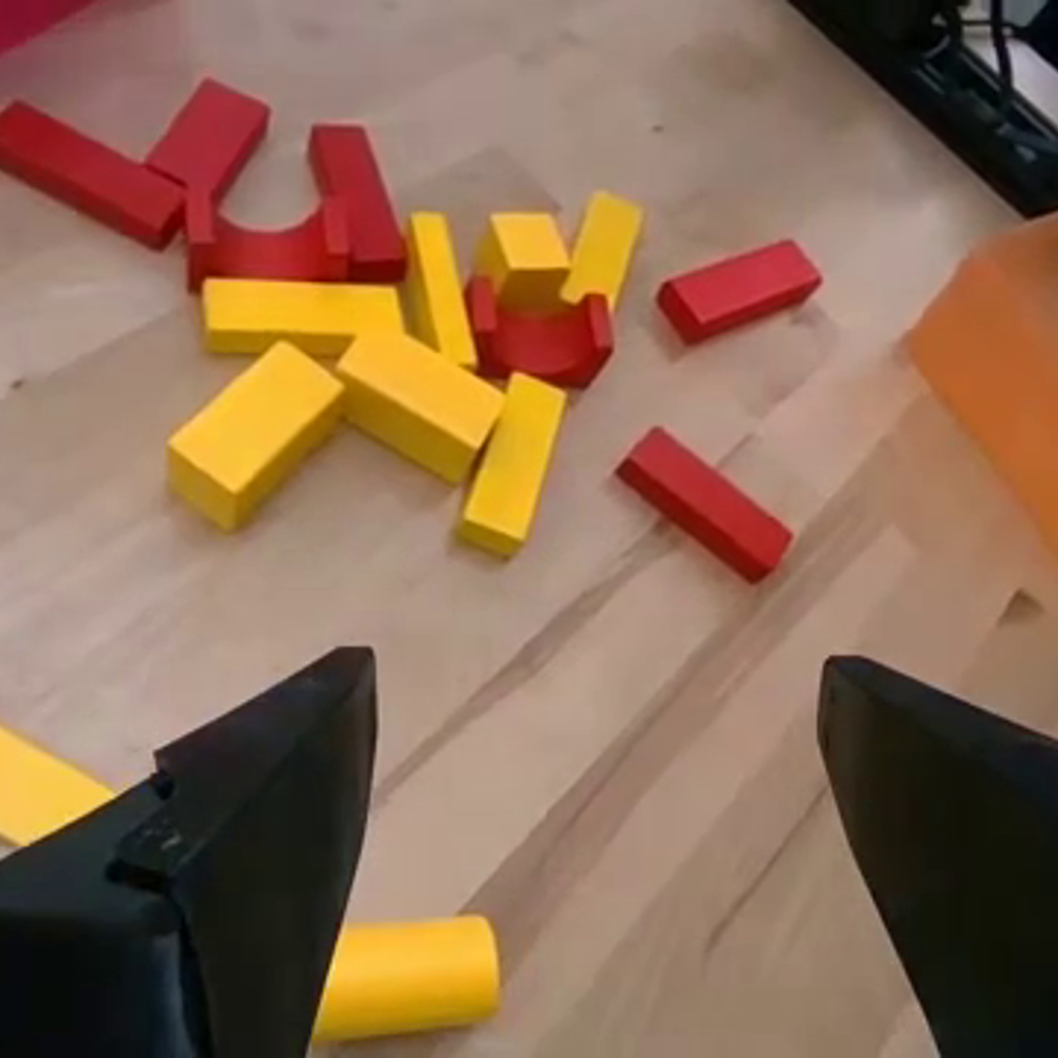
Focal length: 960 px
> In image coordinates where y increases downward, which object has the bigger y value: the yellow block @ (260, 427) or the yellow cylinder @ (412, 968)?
the yellow cylinder
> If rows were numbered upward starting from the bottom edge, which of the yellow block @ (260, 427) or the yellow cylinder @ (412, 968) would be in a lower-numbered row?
the yellow cylinder
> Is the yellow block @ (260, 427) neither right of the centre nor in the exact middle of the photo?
yes
